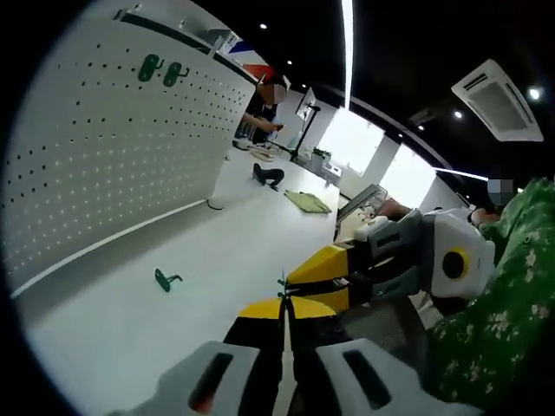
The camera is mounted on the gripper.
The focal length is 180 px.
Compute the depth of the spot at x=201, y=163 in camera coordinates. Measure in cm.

42.0 cm

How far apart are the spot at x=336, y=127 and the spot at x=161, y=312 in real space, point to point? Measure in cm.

595.7 cm

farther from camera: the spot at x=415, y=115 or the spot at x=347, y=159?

the spot at x=347, y=159

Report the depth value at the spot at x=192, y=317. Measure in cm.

22.7 cm

